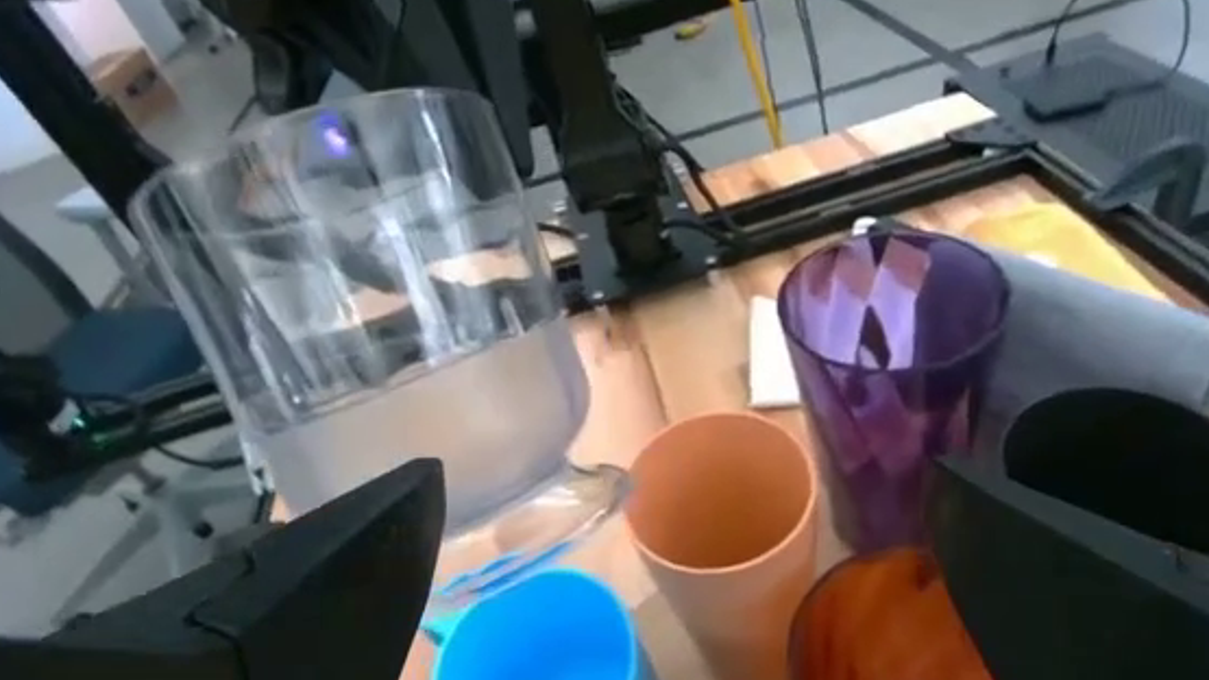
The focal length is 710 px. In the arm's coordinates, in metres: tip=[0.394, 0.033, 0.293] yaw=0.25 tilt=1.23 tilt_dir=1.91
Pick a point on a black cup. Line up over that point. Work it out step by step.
Black cup: at (1116, 450)
Going straight down, the gripper lands: below the image
Offset right in the image ~ 0.144 m
Offset up in the image ~ 0.113 m
Image right, in the arm's axes = (cos(yaw), sin(yaw)) = (cos(0.25), sin(0.25)) = (0.969, 0.247)
Image up, in the arm's axes = (-sin(yaw), cos(yaw)) = (-0.247, 0.969)
Move = offset right * image right + offset up * image up = 0.144 * (0.969, 0.247) + 0.113 * (-0.247, 0.969) = (0.112, 0.145) m
Goal = tip + move = (0.394, 0.033) + (0.112, 0.145) = (0.506, 0.178) m
Length of the move = sqrt(0.112**2 + 0.145**2) = 0.183 m
Lined up already (within 0.02 m)? 0.183 >= 0.02, so no
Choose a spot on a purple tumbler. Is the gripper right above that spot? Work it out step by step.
Purple tumbler: at (892, 301)
Going straight down, the gripper lands: below the image
Offset right in the image ~ 0.085 m
Offset up in the image ~ 0.206 m
Image right, in the arm's axes = (cos(yaw), sin(yaw)) = (cos(0.25), sin(0.25)) = (0.969, 0.247)
Image up, in the arm's axes = (-sin(yaw), cos(yaw)) = (-0.247, 0.969)
Move = offset right * image right + offset up * image up = 0.085 * (0.969, 0.247) + 0.206 * (-0.247, 0.969) = (0.031, 0.221) m
Goal = tip + move = (0.394, 0.033) + (0.031, 0.221) = (0.425, 0.254) m
Length of the move = sqrt(0.031**2 + 0.221**2) = 0.223 m
Lined up (within 0.02 m)? 0.223 >= 0.02, so no
